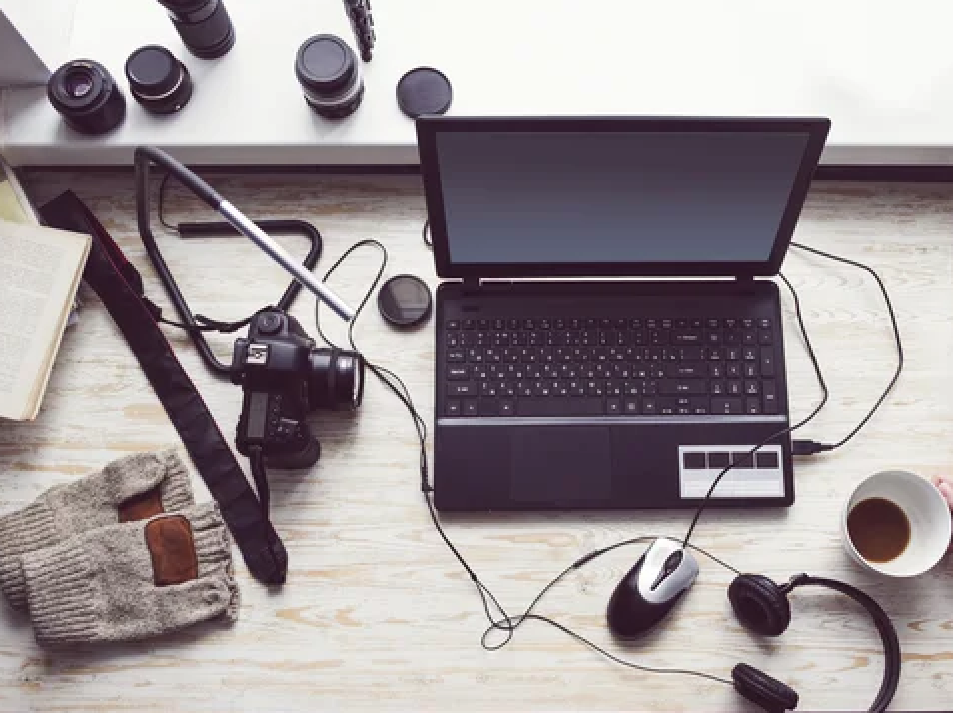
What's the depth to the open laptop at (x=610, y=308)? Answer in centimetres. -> 130.3 centimetres
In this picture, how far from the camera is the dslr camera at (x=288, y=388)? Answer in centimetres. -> 119.1 centimetres
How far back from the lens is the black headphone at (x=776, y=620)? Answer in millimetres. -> 1195 millimetres
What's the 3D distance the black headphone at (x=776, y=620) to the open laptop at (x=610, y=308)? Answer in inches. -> 14.5 inches
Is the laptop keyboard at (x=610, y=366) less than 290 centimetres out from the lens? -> yes
